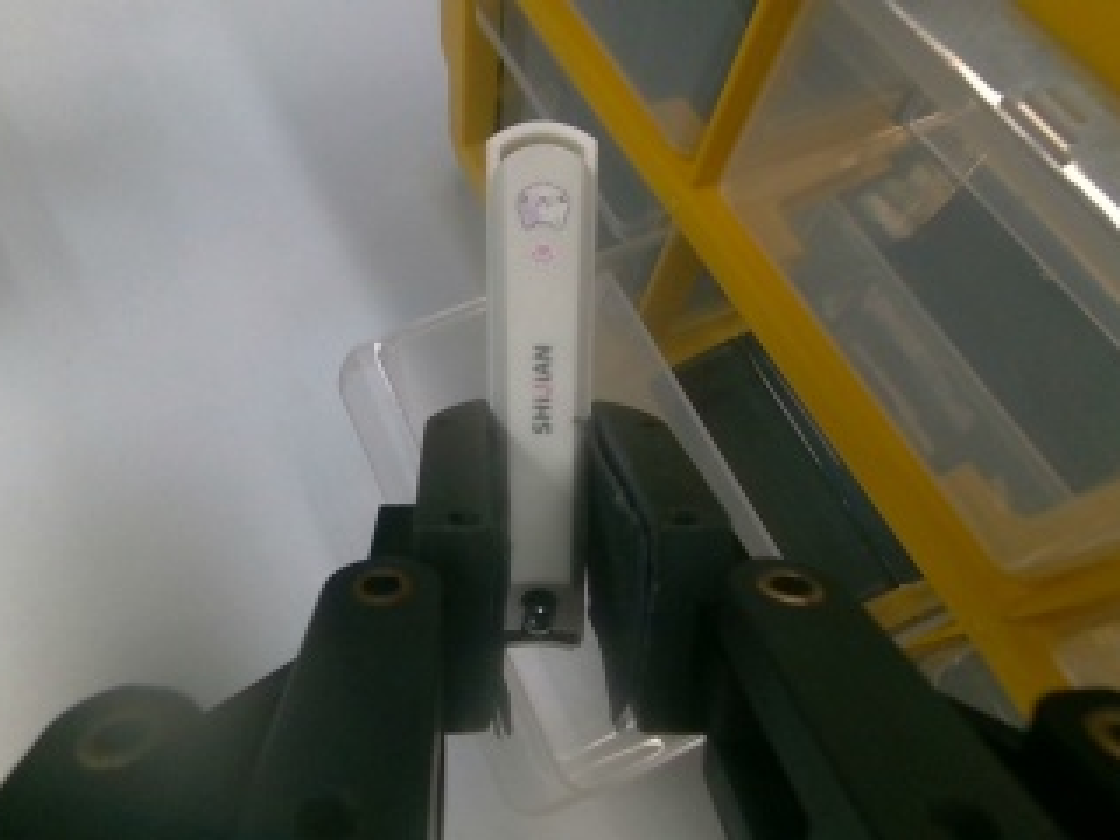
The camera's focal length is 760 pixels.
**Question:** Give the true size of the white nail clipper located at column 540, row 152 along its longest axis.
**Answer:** 5.9 cm

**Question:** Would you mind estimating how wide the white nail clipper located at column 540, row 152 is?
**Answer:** 1.1 cm

